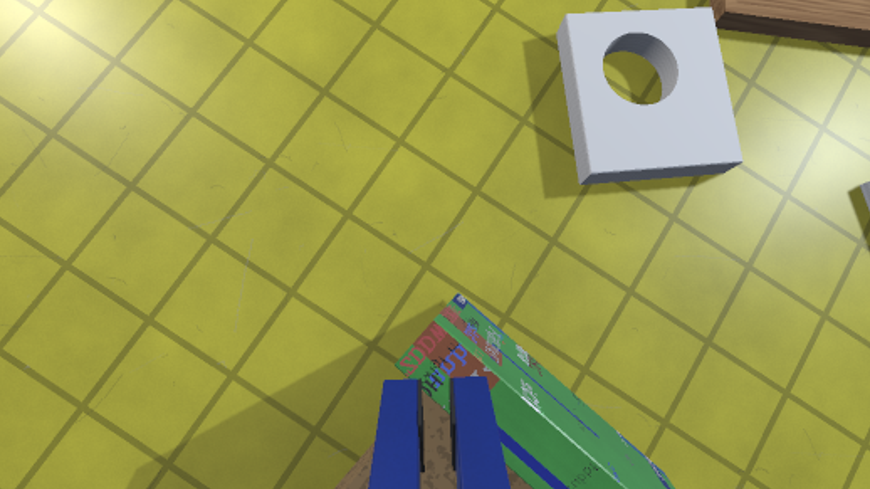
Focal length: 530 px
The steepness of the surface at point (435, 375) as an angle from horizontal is 16 degrees.
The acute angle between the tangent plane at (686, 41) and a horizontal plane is 0 degrees.
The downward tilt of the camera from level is 77 degrees.
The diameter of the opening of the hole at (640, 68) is 0.038 metres.
